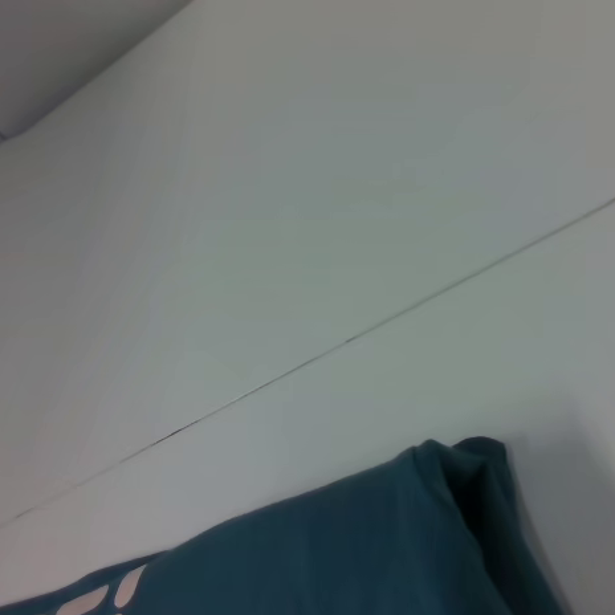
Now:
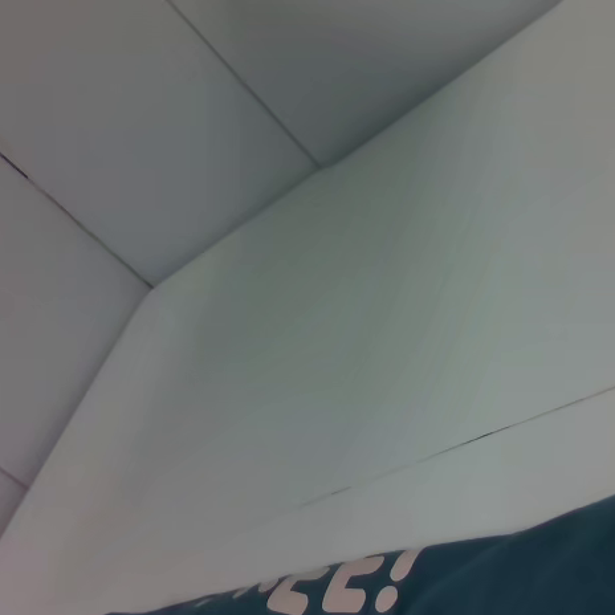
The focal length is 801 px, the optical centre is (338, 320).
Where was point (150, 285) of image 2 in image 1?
out of view
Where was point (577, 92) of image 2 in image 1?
[261, 58]
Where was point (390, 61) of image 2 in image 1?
[70, 20]
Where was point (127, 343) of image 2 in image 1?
out of view
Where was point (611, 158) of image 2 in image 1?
[292, 128]
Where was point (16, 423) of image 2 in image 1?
out of view
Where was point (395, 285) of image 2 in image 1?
[84, 271]
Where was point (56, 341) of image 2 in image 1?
out of view
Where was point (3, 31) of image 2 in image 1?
out of view
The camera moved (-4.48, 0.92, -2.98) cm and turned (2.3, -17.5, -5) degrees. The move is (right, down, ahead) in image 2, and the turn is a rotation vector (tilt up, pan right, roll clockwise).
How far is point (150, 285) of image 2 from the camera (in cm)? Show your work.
Match in image 1: out of view, so can't triangulate
Depth ≈ 130.1 cm
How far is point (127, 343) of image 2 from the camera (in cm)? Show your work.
Match in image 1: out of view, so can't triangulate
Depth ≈ 116.5 cm
